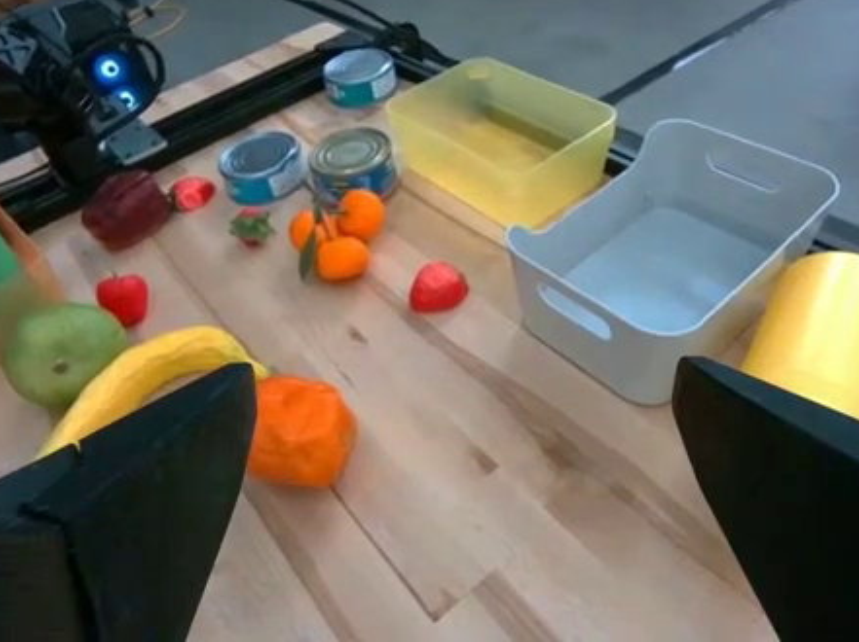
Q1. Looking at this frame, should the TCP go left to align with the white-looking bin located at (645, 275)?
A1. no

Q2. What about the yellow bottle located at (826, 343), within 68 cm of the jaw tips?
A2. yes

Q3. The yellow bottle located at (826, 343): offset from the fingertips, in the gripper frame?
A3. 20.4 cm right, 9.0 cm down, 20.7 cm forward

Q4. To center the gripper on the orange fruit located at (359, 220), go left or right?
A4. left

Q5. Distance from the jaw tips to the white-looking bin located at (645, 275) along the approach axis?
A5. 35.8 cm

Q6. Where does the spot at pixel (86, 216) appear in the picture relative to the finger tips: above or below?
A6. above

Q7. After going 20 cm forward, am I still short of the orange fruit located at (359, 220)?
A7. yes

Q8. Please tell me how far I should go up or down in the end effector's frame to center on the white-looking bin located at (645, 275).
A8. 10.5 cm down

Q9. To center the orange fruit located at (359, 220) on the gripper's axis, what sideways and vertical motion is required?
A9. 6.3 cm left, 8.0 cm down

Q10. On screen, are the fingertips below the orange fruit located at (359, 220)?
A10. yes

